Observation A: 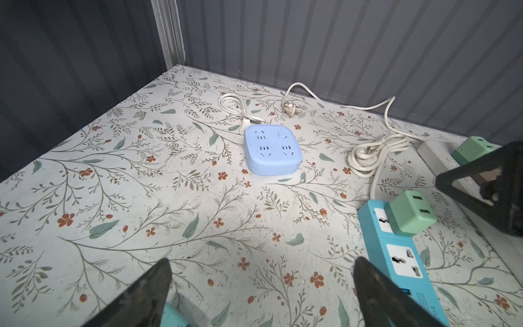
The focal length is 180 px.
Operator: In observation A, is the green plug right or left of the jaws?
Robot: right
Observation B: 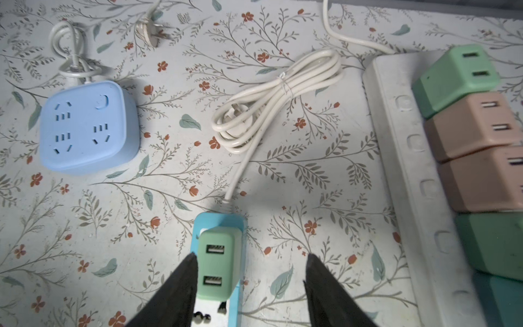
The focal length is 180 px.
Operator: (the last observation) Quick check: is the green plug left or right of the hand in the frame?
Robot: right
